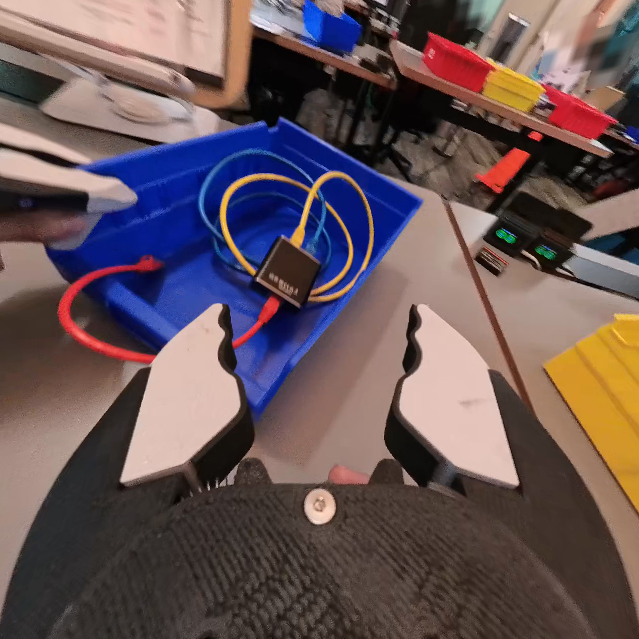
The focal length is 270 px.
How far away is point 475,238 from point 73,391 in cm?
63.9

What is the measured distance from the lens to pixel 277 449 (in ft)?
0.705

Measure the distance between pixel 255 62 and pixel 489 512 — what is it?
1903 millimetres

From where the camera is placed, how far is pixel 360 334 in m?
0.309

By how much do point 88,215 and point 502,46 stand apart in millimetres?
3859

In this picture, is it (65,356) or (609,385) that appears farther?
(609,385)

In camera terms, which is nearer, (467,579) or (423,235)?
(467,579)

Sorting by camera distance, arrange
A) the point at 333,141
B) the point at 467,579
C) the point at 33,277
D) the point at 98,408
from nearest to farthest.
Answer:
the point at 467,579, the point at 98,408, the point at 33,277, the point at 333,141

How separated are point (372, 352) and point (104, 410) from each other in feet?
0.791

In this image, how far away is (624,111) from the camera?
3.929m

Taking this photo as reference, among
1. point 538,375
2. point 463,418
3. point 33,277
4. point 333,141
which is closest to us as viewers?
point 463,418

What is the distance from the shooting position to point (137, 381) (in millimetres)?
81

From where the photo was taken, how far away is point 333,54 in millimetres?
1248

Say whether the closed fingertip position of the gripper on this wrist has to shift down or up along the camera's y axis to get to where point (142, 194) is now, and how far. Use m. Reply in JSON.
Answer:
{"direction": "up", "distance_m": 0.102}

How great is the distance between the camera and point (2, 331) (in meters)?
0.210

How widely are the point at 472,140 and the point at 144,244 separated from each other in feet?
16.442

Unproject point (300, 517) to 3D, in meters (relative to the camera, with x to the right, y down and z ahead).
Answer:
(-0.004, 0.036, 0.049)

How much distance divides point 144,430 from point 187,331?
0.140ft

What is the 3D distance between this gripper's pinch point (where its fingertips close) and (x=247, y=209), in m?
0.278

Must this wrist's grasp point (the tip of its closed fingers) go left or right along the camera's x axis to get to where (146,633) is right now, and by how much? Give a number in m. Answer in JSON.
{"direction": "left", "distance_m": 0.024}

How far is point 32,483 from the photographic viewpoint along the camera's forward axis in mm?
167

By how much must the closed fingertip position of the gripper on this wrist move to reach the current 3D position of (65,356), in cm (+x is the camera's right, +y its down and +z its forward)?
(-20.2, 3.8, 6.8)

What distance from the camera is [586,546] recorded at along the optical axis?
4.8cm

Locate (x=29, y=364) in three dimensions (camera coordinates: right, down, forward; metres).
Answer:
(-0.219, 0.034, 0.203)

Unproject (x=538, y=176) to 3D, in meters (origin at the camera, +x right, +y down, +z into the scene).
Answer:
(3.097, -2.020, 3.789)

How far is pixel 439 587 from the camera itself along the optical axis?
4.1 centimetres

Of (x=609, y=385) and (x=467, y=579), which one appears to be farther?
(x=609, y=385)
